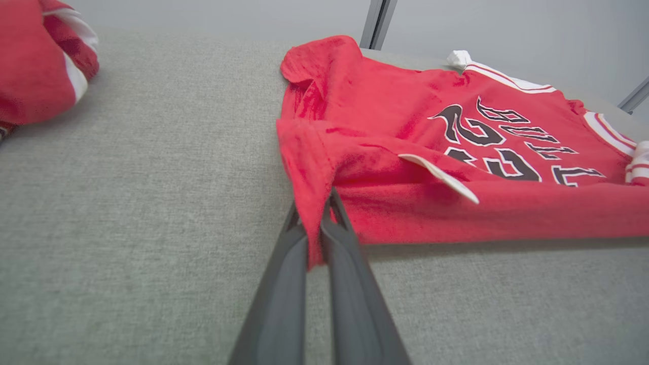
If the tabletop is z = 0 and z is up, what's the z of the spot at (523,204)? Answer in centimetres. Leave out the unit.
3.0
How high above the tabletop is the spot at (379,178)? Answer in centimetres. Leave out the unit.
3.3
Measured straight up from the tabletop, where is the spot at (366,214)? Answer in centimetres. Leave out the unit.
2.0
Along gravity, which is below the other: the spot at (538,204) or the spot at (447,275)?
spot at (447,275)
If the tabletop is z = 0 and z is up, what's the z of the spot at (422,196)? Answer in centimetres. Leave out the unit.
2.9
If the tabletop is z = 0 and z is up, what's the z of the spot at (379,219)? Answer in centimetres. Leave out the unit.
1.7
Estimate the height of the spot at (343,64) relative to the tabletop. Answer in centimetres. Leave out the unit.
2.1
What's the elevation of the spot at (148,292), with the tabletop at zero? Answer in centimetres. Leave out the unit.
0.0
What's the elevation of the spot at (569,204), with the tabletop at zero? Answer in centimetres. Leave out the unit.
3.0
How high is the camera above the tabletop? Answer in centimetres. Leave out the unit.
13.3
